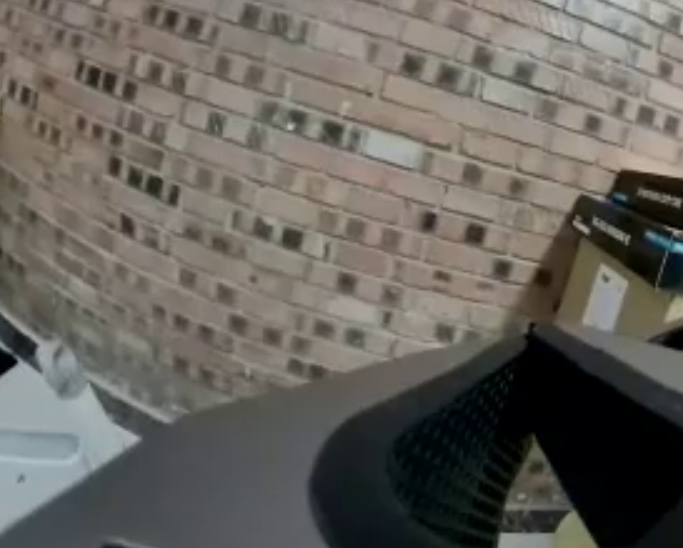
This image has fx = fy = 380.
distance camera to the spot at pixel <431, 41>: 0.65 meters.
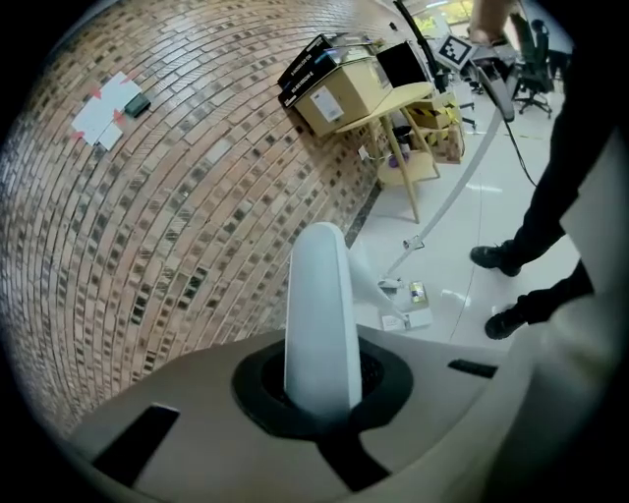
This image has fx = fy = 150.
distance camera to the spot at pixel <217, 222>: 0.56 meters.
